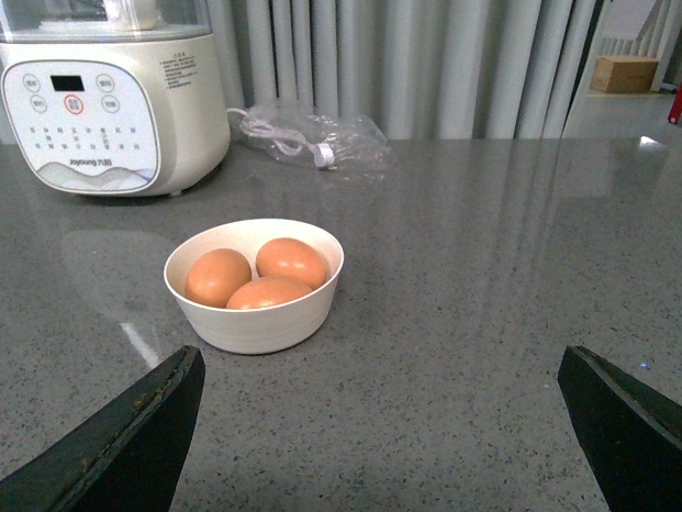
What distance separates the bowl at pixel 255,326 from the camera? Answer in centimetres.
25 cm
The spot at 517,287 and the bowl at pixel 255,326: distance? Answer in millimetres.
206 mm
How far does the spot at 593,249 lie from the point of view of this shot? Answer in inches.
15 in
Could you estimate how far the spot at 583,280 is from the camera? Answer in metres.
0.34 m
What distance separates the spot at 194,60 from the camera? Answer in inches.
18 in
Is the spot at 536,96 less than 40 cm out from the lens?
no
